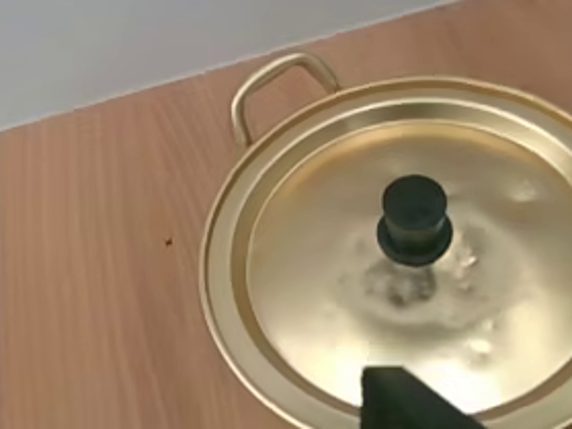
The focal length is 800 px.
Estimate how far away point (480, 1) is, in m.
0.483
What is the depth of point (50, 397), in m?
0.385
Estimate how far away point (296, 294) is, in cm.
30.9
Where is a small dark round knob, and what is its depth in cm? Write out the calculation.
Pixel: (417, 230)
Opposite edges: (415, 175), (415, 265)
Apparent size = 265 − 175 = 90 px
True size ≈ 3.4 cm
Distance from the camera = focal length × true size ÷ apparent size = 800 × 3.4 ÷ 90 = 30.2 cm
